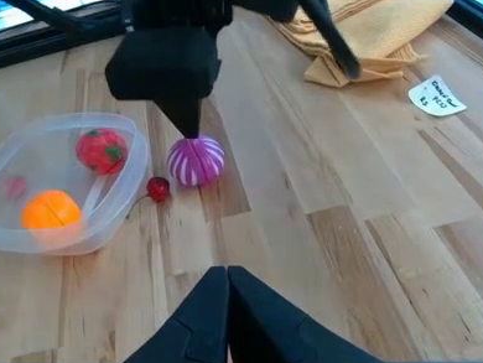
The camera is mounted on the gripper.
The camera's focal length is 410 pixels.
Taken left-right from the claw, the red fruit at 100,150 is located 11 cm left.
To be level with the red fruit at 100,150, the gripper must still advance 32 cm.
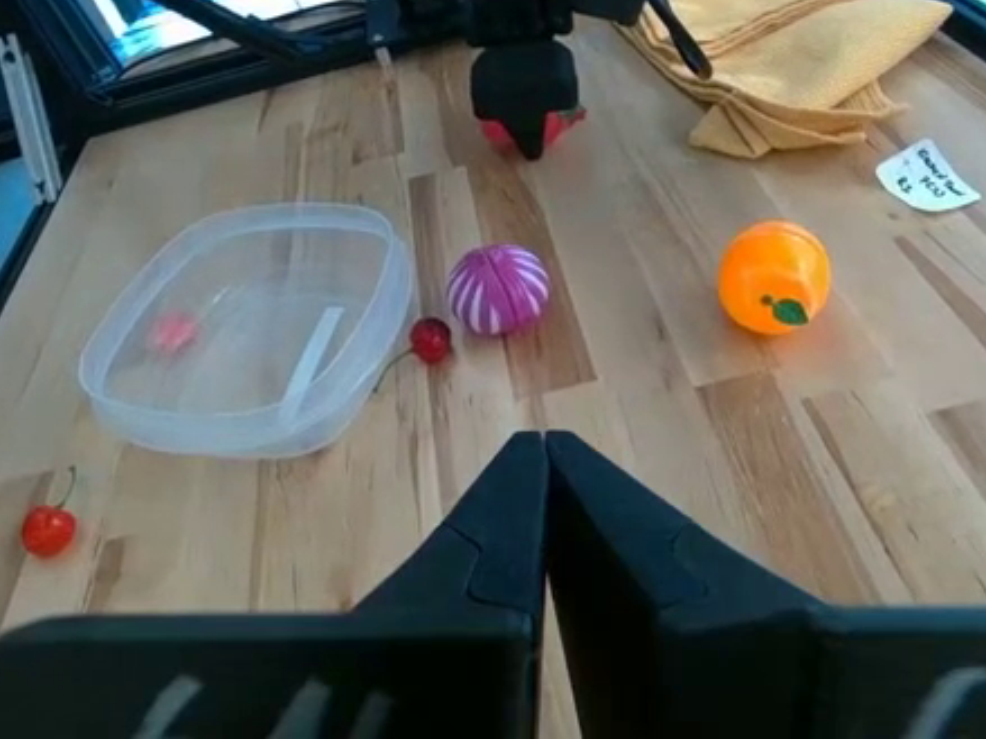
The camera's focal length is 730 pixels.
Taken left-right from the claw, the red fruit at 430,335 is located 4 cm left.
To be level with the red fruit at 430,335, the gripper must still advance 28 cm.
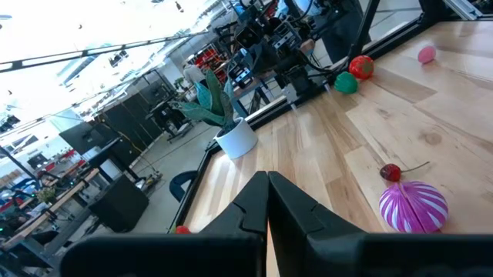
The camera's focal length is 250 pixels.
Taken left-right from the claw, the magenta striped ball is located 14 cm right.
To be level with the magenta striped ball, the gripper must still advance 9 cm.
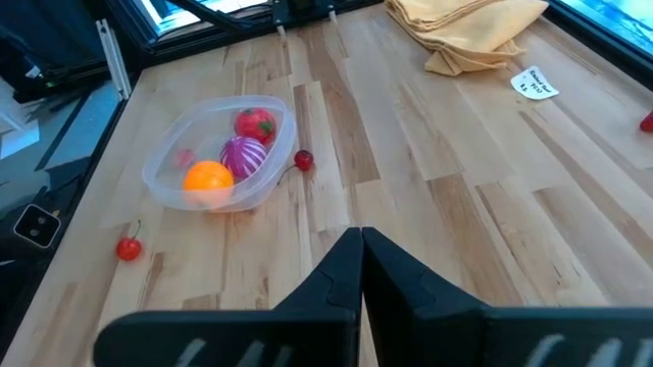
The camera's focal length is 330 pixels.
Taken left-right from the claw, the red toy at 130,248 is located 23 cm left.
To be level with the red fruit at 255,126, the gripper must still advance 32 cm.
